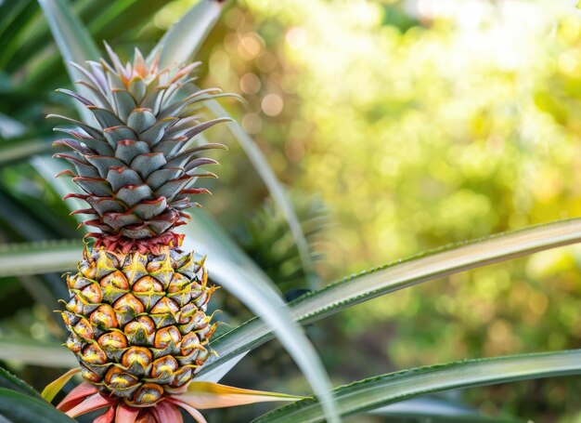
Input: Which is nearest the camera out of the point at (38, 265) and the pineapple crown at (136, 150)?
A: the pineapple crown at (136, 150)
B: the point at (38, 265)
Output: A
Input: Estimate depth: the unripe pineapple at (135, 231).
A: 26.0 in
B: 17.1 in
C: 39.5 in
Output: A
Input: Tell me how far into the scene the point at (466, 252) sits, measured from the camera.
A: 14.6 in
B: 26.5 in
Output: B
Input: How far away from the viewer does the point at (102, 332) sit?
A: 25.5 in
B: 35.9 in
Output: A
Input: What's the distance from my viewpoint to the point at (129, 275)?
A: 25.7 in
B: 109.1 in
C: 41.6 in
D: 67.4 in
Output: A
